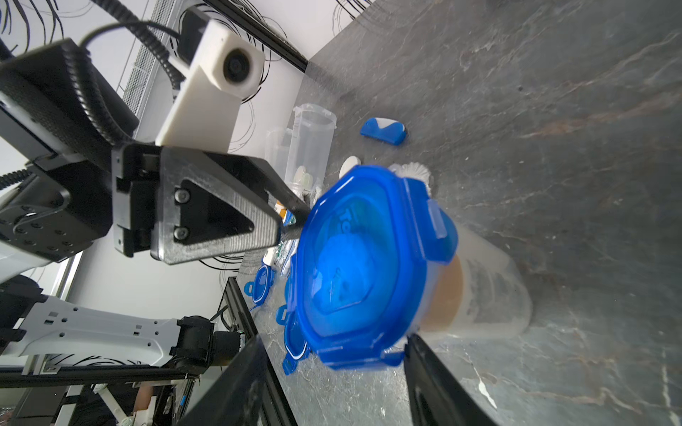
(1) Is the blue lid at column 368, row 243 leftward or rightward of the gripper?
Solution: right
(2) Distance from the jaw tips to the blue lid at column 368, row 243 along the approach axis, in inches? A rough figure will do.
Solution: 1
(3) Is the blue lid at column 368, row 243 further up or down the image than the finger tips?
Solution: up
